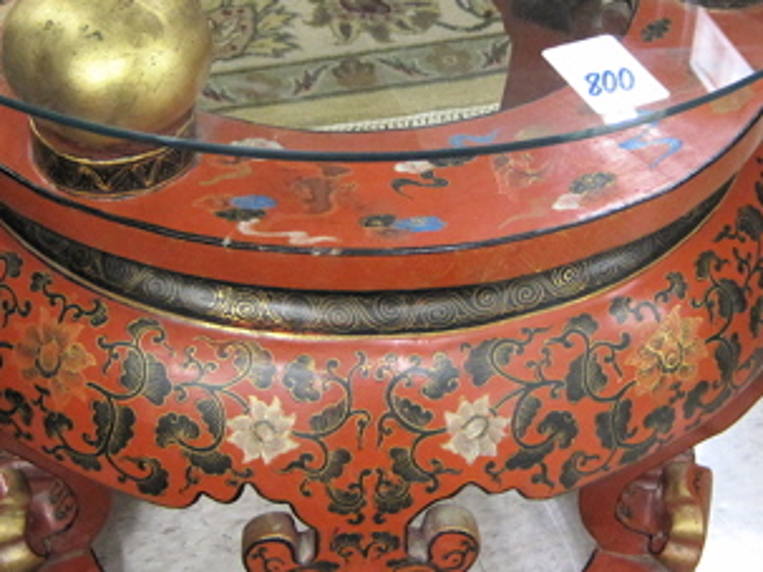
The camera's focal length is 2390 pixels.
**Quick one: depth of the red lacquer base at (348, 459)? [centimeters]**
123.1 cm

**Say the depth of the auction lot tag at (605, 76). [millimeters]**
1206 mm

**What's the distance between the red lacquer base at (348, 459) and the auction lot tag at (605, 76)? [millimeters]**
236 mm

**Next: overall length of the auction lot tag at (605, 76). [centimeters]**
5.9 cm

